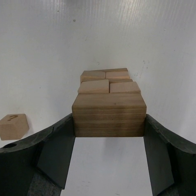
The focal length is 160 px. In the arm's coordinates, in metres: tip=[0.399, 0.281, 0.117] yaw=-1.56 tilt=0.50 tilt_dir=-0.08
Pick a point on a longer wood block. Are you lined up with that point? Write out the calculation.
Longer wood block: at (109, 114)
Where the gripper would land: (109, 116)
Gap right in the image ≈ -0.001 m
Gap up in the image ≈ 0.012 m
Image right, in the arm's axes = (cos(yaw), sin(yaw)) = (cos(-1.56), sin(-1.56)) = (0.011, -1.000)
Image up, in the arm's axes = (-sin(yaw), cos(yaw)) = (1.000, 0.011)
Move = gap right × image right + gap up × image up = -0.001 × (0.011, -1.000) + 0.012 × (1.000, 0.011) = (0.012, 0.001) m
Target = tip + move = (0.399, 0.281) + (0.012, 0.001) = (0.411, 0.282) m
Length of the move = √(0.012² + 0.001²) = 0.012 m
Lined up (within 0.02 m)? 0.012 < 0.02, so yes
